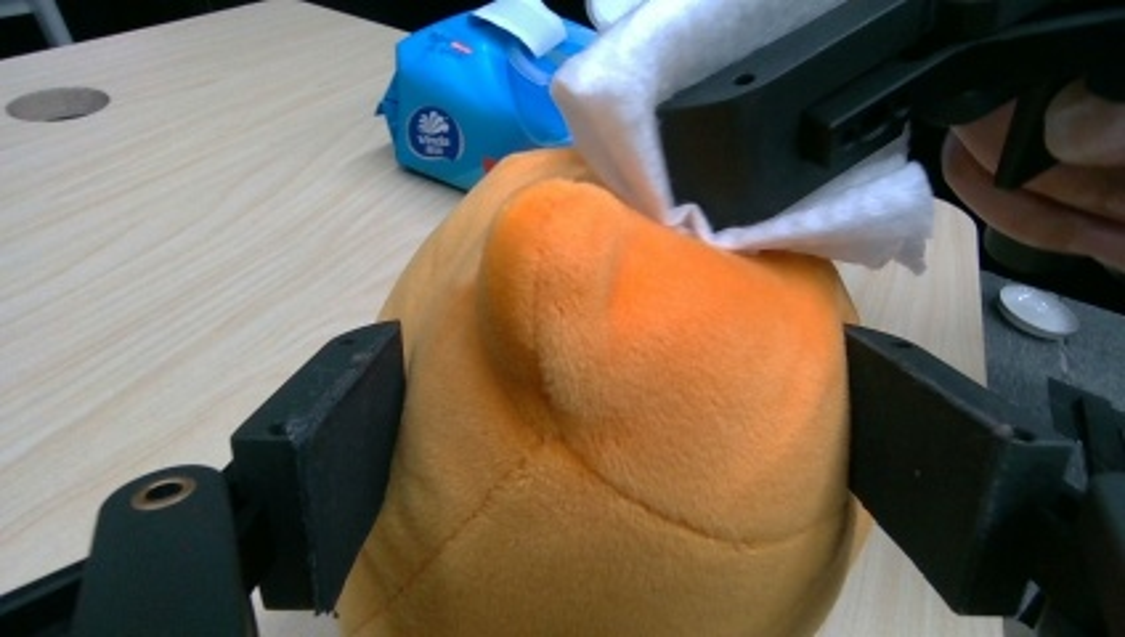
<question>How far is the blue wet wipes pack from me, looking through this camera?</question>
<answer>27.7 centimetres</answer>
